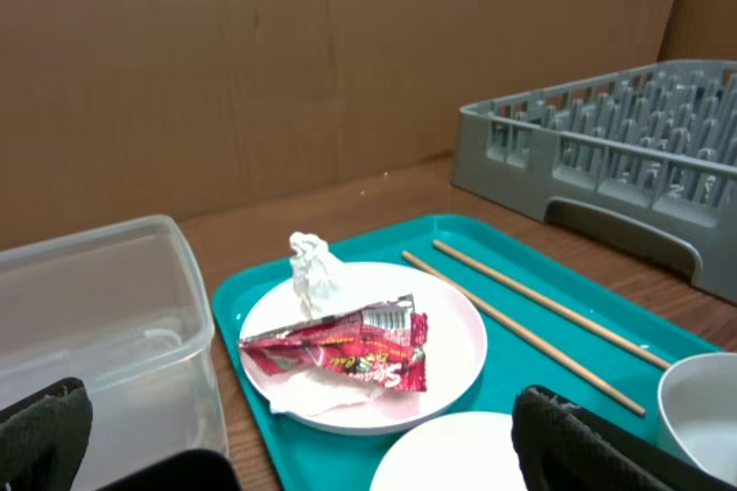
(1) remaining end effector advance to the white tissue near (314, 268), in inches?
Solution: 8.3in
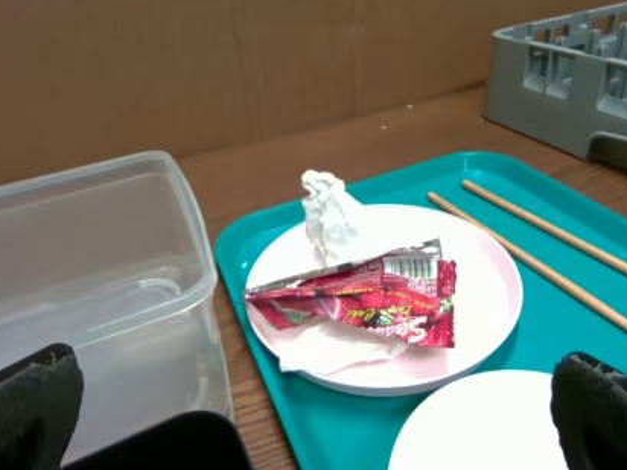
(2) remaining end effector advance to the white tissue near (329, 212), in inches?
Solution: 8.3in
